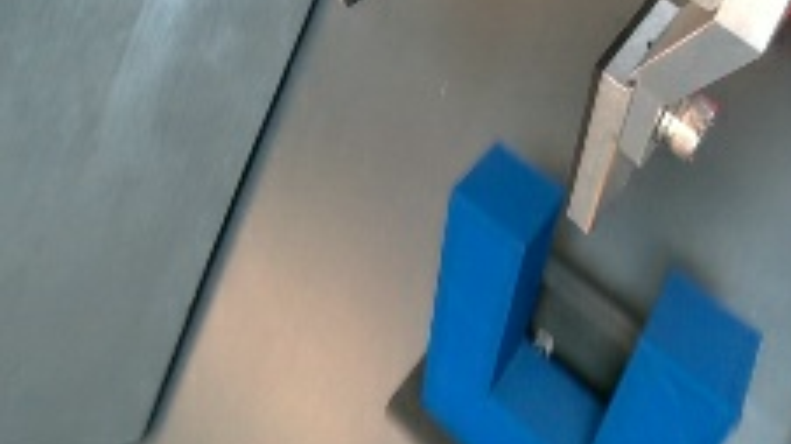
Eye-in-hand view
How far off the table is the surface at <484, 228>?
3.6 inches.
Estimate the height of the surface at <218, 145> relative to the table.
0.8 inches.
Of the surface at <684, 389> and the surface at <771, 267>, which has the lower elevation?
The surface at <771, 267>.
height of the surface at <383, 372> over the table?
0.0 inches.
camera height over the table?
10.5 inches.
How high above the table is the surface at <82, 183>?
2.4 inches.
